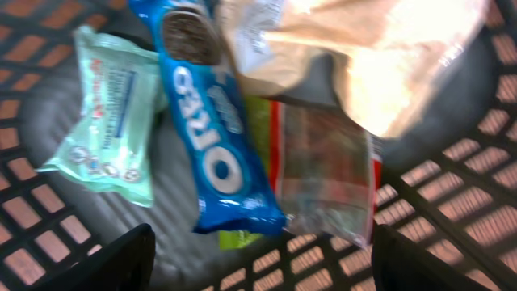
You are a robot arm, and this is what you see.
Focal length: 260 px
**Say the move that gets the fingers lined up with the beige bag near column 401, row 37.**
Jog 8.7 centimetres to the right and 6.2 centimetres up.

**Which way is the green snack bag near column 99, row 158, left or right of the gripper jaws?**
Left, no doubt.

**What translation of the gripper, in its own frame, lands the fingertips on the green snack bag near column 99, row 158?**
The fingertips will meet the green snack bag near column 99, row 158 after a gripper-frame move of 12.0 centimetres to the left, 2.3 centimetres down and 10.3 centimetres forward.

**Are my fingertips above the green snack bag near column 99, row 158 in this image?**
No.

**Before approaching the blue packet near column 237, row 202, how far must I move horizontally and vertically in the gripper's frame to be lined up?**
To center the blue packet near column 237, row 202 on the tool axis, the gripper moves 1.2 centimetres to the left and 3.2 centimetres down.

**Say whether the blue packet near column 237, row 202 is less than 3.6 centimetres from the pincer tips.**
no

